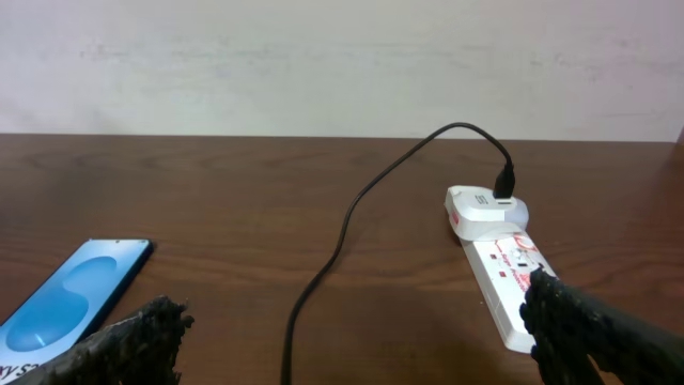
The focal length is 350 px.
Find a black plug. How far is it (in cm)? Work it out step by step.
Pixel: (504, 185)
Edges: (502, 198), (508, 164)
Size in pixels = √((508 - 502)² + (198 - 164)²) = 35 px
True size ≈ 3.4 cm
Distance from the camera = focal length × true size / size in pixels = 350 × 3.4 / 35 = 34.0 cm
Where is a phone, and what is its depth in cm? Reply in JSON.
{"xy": [62, 313], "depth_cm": 28.2}
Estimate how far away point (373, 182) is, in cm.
47.1
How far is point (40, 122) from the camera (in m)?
0.625
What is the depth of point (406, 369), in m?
0.252
